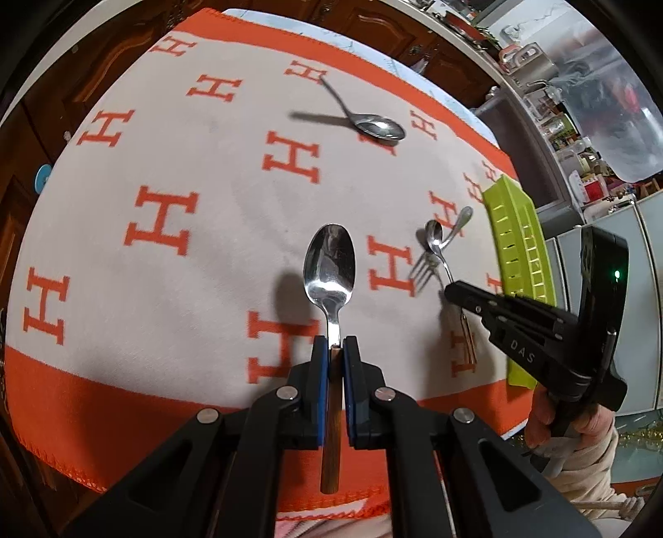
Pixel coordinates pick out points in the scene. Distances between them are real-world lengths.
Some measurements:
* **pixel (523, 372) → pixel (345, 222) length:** 28.2 centimetres
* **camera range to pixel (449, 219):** 26.0 centimetres
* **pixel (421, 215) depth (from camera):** 23.8 centimetres
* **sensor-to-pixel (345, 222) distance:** 19.6 centimetres
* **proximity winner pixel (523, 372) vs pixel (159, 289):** pixel (159, 289)
